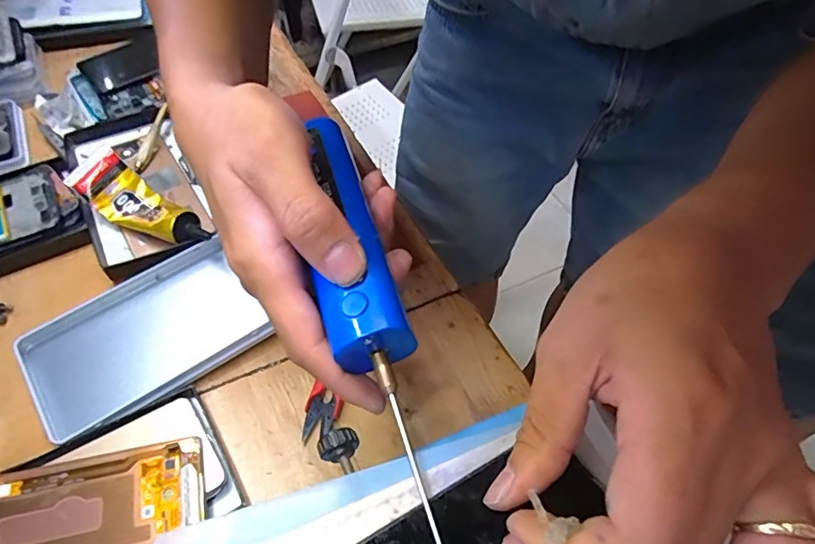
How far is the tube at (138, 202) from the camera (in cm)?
42.3
